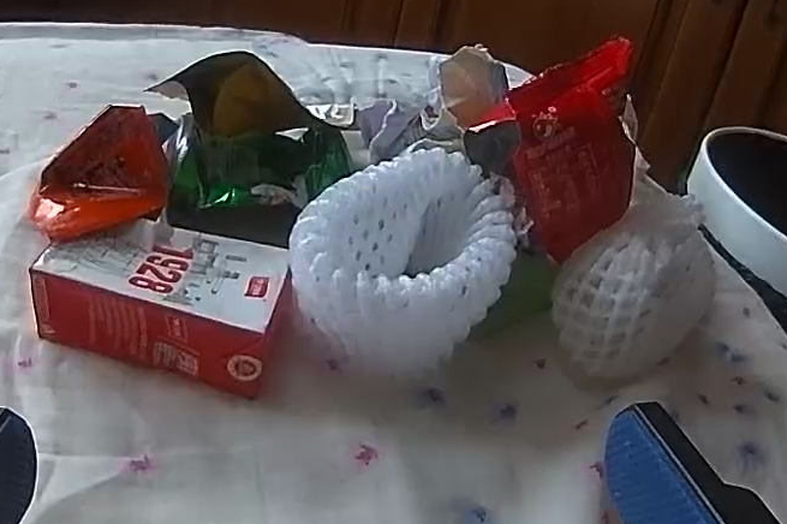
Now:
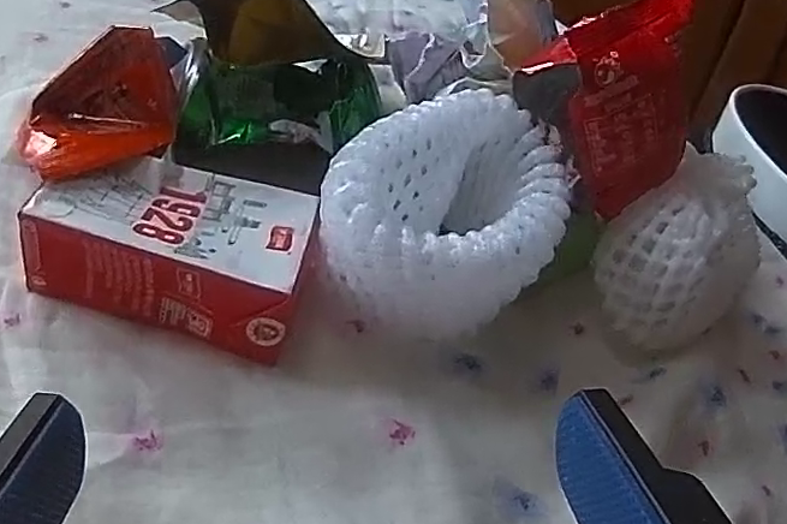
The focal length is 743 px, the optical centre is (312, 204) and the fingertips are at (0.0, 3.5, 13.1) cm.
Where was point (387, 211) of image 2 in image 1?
[348, 260]
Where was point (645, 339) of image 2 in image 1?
[600, 369]
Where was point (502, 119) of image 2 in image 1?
[455, 174]
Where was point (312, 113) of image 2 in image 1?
[290, 177]
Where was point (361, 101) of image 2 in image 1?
[333, 165]
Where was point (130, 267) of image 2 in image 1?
[127, 315]
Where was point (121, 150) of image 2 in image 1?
[120, 214]
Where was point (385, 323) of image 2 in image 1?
[353, 361]
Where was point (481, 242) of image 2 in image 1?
[429, 283]
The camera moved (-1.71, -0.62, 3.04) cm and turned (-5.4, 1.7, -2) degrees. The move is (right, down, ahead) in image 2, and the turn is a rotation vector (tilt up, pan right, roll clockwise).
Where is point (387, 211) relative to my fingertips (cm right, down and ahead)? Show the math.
Same point in image 1: (348, 260)
Lens distortion: small
Without the rotation = (348, 260) rotated by (5.4, -1.7, 2) degrees = (325, 191)
Disparity in x = 325 - 387 = -62 px
Pixels from centre = 325 - 312 = 13 px
Depth = (focal length * move right - pixels from centre * move ahead) / disparity = (743 * (-1.71) - 13 * 3.04) / (-62) = (-1270.53 - 39.52) / (-62) = -1310.05 / (-62) = 21.1 cm
Right of the camera = (x - centre x) * depth / focal length = (387 - 312) * 21.1 / 743 = 2.1 cm
Down from the camera = (y - centre y) * depth / focal length = (211 - 204) * 21.1 / 743 = 0.2 cm
Offset = (right, down, depth) - fingertips = (2.1, 0.2, 21.1) - (0.0, 3.5, 13.1) = (2.1, -3.3, 8.0) cm
Between the fingers? no
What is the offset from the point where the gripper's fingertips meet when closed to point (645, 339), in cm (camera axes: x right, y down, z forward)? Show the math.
Same point in image 1: (600, 369)
Lens distortion: too large to triangulate
Depth: about 24.2 cm
Right of the camera: about 11.8 cm
Down from the camera: about 4.8 cm
Offset = (right, down, depth) - fingertips = (11.8, 4.8, 24.2) - (0.0, 3.5, 13.1) = (11.8, 1.3, 11.1) cm
Between the fingers? no
